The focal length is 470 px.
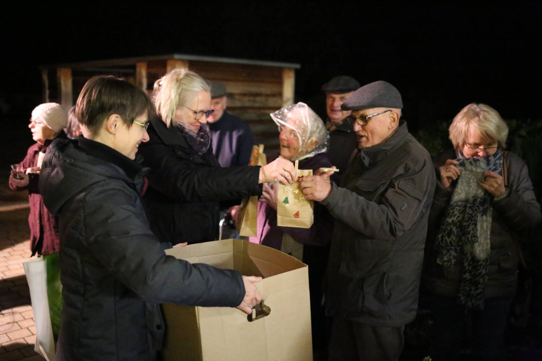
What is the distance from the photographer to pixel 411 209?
2.45 meters

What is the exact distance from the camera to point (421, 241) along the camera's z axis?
2648mm

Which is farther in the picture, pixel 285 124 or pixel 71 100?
pixel 71 100

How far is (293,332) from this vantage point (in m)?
2.00

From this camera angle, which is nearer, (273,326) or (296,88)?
(273,326)

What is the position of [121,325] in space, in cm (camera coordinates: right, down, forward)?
(-59, 57, 185)

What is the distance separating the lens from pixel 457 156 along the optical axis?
10.6 feet

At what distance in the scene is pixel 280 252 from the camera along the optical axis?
84.4 inches

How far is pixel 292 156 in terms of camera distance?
3355mm

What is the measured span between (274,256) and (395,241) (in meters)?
0.78

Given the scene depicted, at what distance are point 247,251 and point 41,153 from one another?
2.47 meters

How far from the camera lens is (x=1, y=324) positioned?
4.05 metres

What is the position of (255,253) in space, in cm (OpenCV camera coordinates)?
(-7, 36, 228)

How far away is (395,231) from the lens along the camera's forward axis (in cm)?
242

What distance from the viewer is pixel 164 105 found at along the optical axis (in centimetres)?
270

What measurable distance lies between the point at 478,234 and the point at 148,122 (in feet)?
7.21

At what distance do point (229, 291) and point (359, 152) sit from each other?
152cm

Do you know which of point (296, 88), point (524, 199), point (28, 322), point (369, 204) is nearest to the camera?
point (369, 204)

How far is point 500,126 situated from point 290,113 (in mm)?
1403

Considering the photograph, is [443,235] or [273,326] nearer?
[273,326]

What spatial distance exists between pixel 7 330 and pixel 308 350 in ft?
10.2

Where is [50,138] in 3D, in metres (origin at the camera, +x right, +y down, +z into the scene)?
(-2.02, -0.39, 4.28)

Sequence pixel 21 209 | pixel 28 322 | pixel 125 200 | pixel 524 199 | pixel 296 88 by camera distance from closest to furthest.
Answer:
pixel 125 200 < pixel 524 199 < pixel 28 322 < pixel 21 209 < pixel 296 88
